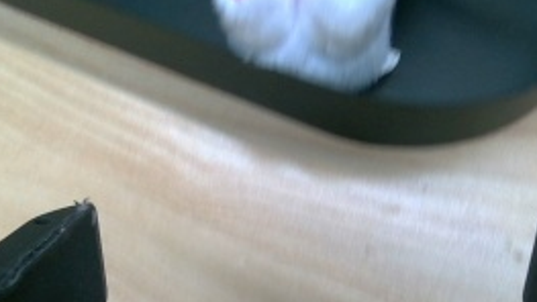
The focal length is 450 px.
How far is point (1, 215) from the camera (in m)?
0.154
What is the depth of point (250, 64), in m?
0.137
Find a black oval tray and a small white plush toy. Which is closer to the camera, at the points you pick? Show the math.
Black oval tray: pixel (505, 19), depth: about 16.8 cm
Small white plush toy: pixel (303, 9), depth: about 12.3 cm
Depths: 12.3 < 16.8
Answer: small white plush toy
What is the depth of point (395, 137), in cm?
14.8
